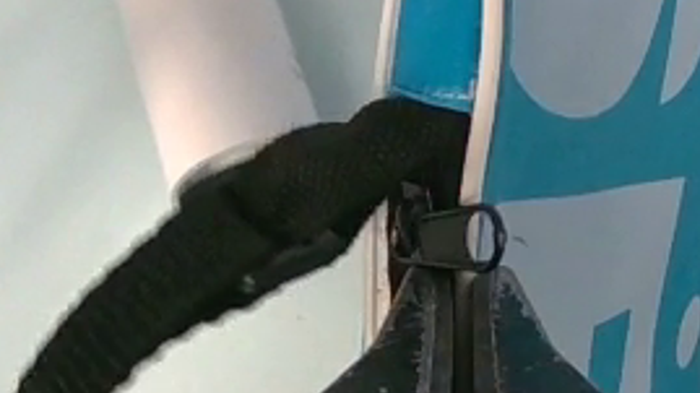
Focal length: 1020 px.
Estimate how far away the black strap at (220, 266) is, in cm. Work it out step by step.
Physical size: about 1.7 cm
Edge pixels: (177, 205), (248, 305)
Apparent size = sqrt((248 - 177)^2 + (305 - 205)^2) = 123 px
Depth = focal length * physical size / apparent size = 1020 * 1.7 / 123 = 14.1 cm
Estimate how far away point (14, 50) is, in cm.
52.4
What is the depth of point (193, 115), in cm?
38.4
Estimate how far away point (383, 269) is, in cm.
14.3
